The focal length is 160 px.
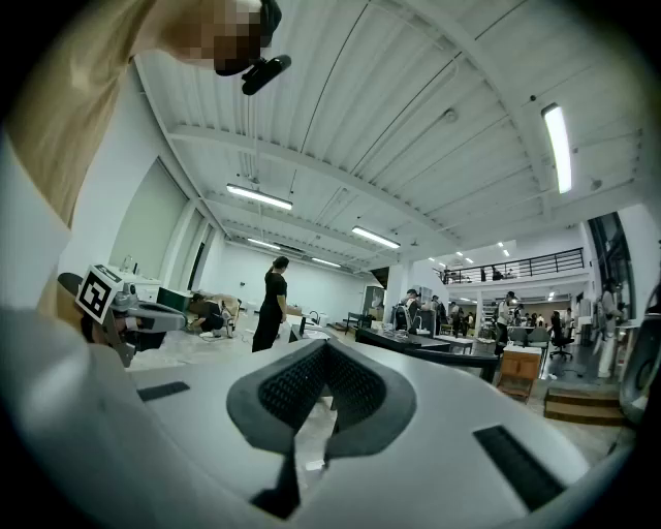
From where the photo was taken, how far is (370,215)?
3231 mm

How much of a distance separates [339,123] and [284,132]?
2.386 feet

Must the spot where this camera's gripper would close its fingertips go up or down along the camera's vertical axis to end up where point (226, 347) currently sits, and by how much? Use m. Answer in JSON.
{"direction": "down", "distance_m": 1.504}

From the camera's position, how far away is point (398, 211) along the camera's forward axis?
2.525 meters

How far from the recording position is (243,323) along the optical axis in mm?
4083

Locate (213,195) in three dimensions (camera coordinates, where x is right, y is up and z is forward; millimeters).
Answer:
(-2977, 1623, 3196)

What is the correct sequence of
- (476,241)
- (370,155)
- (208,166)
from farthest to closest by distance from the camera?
(476,241), (208,166), (370,155)

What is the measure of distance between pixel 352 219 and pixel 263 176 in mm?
2093

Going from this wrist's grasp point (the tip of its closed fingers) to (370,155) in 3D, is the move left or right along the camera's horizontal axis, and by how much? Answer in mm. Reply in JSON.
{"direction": "right", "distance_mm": 510}

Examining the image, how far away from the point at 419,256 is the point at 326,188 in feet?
10.924

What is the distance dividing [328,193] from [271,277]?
5.983 ft

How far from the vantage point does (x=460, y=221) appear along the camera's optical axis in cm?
252.1

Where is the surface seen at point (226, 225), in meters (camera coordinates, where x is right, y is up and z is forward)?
(-3.663, 1.210, 4.767)

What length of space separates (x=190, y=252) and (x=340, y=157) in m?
4.693

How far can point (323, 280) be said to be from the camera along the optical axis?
570.8cm

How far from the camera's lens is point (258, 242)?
530.9 centimetres

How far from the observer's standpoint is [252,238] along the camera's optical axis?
5325mm

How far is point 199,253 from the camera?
4310 millimetres

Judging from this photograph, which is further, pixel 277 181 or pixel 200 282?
pixel 200 282

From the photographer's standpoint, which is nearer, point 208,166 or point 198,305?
point 208,166

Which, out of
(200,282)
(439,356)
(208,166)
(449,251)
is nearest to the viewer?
(439,356)

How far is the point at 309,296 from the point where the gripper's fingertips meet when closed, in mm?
5586

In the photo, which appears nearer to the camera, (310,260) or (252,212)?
(252,212)

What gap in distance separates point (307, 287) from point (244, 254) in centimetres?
269.5

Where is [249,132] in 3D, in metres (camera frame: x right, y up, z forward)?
(-1.125, 1.738, 1.623)

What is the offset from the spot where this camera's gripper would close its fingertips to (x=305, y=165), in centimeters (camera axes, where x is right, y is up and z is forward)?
(-36.6, 136.3, 184.6)

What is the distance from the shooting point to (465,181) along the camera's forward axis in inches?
66.81
